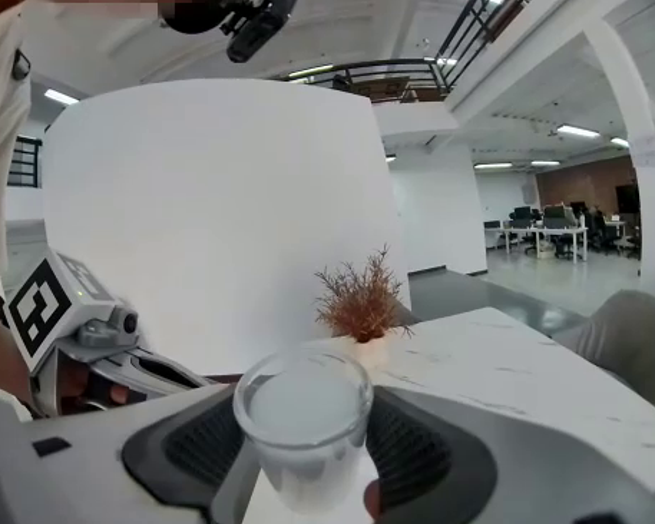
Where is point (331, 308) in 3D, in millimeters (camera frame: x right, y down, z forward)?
(11, 108, 495)

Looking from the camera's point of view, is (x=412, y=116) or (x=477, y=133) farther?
(x=477, y=133)

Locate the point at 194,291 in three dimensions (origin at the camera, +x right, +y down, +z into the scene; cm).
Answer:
(-79.9, 16.6, 114.5)

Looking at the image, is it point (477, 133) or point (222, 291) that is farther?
point (477, 133)

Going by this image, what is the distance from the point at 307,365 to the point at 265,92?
5.652 feet

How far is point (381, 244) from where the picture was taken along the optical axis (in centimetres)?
144.3

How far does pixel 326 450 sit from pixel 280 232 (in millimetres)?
1270

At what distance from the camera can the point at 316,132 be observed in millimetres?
1334

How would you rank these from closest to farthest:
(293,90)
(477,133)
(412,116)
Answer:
(293,90) → (412,116) → (477,133)

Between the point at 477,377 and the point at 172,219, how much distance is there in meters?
1.539

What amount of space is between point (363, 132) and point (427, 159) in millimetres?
3385

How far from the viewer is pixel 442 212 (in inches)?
162.55

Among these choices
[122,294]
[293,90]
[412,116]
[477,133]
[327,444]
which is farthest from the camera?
[477,133]

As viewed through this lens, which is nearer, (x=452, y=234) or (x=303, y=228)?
(x=303, y=228)

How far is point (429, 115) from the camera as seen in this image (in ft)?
9.241

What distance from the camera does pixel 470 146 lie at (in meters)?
4.136

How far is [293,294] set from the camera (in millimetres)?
1298

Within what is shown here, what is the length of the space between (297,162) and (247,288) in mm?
843

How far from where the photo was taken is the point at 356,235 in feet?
4.584

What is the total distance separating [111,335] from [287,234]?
1.193m

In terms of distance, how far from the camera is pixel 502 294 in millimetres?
2451

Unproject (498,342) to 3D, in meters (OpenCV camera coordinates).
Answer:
(0.464, 0.203, 0.488)

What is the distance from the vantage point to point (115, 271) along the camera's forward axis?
0.991m
